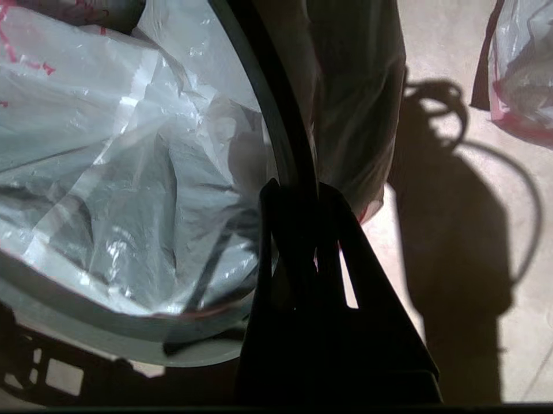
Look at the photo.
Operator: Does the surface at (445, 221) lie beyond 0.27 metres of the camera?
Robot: Yes.
